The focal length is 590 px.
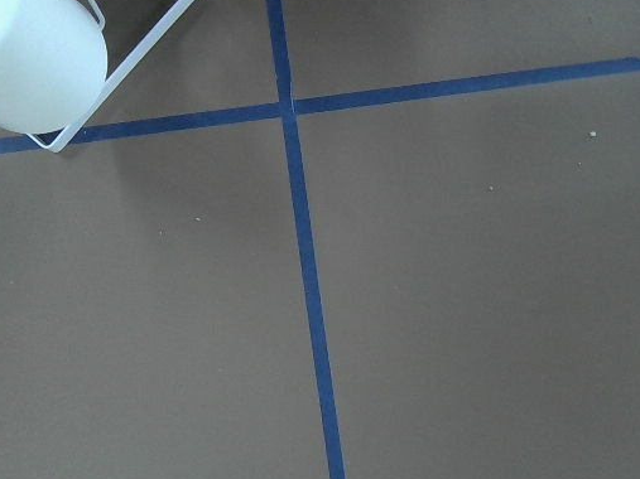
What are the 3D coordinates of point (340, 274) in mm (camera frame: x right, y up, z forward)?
(13, -23, 387)

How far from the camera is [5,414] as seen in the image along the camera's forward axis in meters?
0.38

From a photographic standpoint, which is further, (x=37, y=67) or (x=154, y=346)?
(x=154, y=346)

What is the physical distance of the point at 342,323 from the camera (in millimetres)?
386

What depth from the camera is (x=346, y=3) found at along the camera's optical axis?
394mm

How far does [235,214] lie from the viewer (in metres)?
0.39

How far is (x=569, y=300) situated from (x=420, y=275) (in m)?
0.10

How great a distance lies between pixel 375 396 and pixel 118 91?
262 mm

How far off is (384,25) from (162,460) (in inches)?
12.66

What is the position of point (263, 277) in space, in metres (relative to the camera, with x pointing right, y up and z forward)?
(-0.037, -0.025, 0.385)

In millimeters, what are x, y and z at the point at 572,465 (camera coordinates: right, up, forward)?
(169, -151, 388)

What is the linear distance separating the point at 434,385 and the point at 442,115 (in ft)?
0.59

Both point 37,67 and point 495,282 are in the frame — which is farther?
point 495,282

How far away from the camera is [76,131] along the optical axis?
1.256 ft

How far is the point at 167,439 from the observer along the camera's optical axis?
379mm

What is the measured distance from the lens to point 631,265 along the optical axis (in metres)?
0.39

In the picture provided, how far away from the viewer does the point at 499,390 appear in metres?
0.39

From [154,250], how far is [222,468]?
5.93 inches

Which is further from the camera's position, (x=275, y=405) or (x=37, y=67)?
(x=275, y=405)

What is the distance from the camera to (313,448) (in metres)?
0.38

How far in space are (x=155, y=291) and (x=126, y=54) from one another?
0.16 metres
